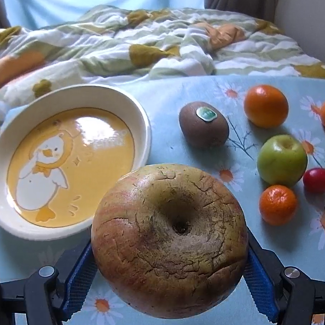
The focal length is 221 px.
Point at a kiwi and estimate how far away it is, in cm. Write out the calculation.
Location: (203, 125)
Opposite edges: (181, 129), (226, 120)
Span in pixels = sqrt((226 - 181)^2 + (129 - 120)^2) = 46 px
Real span: about 4.9 cm
Depth = focal length * real span / span in pixels = 221 * 4.9 / 46 = 23.5 cm
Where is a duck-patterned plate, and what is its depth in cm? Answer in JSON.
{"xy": [0, 152], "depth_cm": 21.2}
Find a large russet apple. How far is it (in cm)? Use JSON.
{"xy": [170, 240], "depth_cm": 8.2}
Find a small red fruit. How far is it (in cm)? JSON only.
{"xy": [317, 180], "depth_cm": 19.7}
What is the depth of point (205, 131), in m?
0.22
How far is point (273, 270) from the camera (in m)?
0.07
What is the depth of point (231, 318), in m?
0.15
